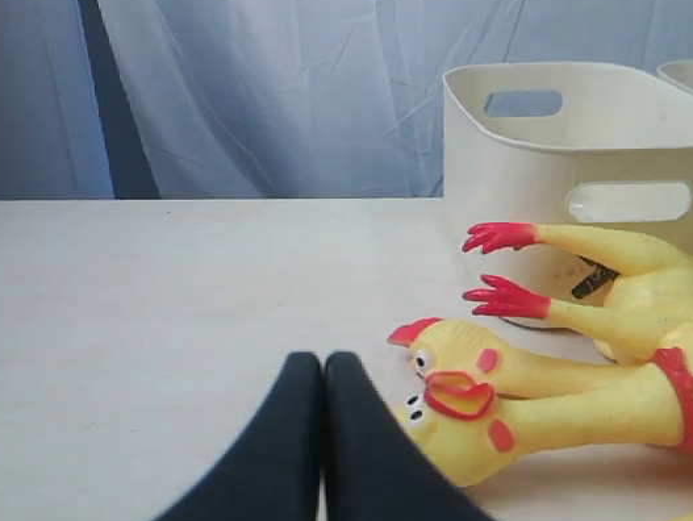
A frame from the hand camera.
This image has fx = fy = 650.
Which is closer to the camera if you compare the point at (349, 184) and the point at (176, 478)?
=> point at (176, 478)
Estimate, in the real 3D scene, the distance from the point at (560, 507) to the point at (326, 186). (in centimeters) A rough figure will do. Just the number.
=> 61
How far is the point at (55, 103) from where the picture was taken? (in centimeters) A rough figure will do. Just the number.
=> 100
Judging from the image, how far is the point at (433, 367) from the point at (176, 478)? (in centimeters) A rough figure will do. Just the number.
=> 17
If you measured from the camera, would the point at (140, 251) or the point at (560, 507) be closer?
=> point at (560, 507)
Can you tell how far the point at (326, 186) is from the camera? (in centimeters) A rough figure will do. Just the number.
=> 90
